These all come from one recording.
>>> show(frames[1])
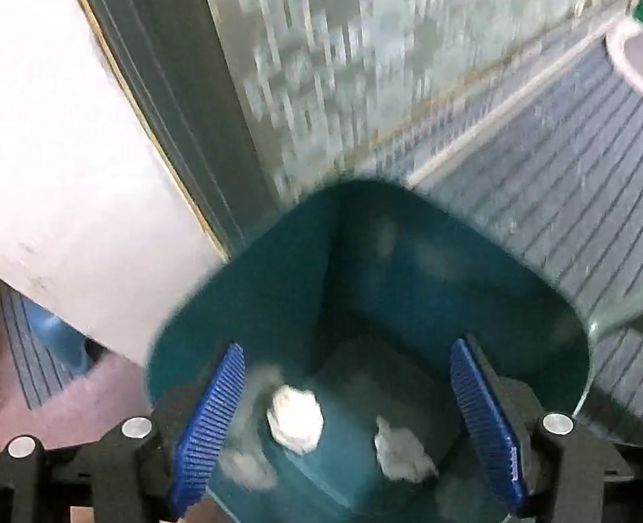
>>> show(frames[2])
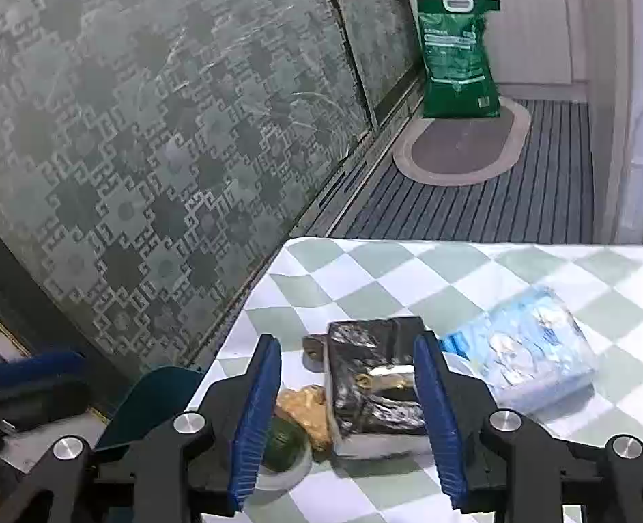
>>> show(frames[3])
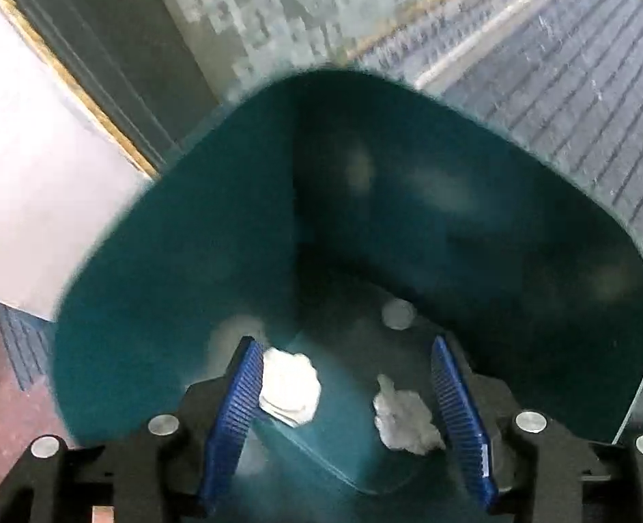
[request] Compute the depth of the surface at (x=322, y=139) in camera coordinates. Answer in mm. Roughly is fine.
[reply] It's about 237 mm away.
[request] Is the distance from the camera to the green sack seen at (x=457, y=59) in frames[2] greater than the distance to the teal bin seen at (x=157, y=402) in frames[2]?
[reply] yes
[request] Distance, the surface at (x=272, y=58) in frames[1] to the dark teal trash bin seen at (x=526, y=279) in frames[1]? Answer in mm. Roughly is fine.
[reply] Just about 251 mm.
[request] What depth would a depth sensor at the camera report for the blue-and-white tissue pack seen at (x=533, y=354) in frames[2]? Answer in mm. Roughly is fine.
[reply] That's 179 mm.
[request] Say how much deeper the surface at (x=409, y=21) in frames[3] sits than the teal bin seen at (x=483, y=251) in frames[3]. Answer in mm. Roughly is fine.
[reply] 160 mm behind.
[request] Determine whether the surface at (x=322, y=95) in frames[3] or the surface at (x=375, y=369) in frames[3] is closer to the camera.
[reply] The surface at (x=322, y=95) in frames[3], by the look of it.
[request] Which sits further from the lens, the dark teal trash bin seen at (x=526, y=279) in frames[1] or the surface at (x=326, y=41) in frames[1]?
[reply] The surface at (x=326, y=41) in frames[1] lies farther out.
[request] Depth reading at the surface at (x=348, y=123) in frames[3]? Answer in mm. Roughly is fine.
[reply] It's roughly 223 mm from the lens.
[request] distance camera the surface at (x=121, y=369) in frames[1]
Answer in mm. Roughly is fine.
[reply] About 709 mm from the camera.
